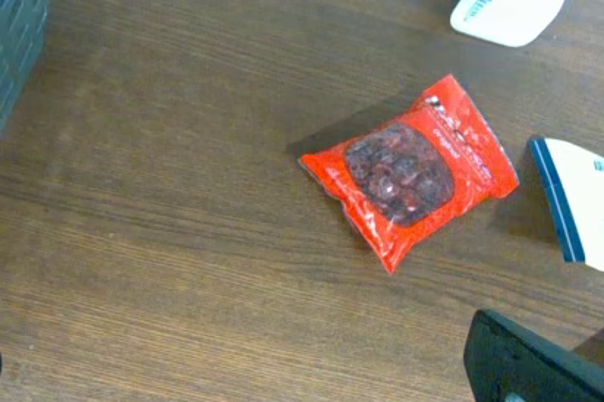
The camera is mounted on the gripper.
Q: I need to center on the red bag at (408,175). Shift left or right? Answer in a sentence.
A: Compared with the jaws, the red bag at (408,175) is off to the right.
Q: Give the along-axis distance from the fingertip plane to the red bag at (408,175). Answer in a sentence.
A: Depth-wise, along the approach, the red bag at (408,175) lies in front of the fingers by 270 mm.
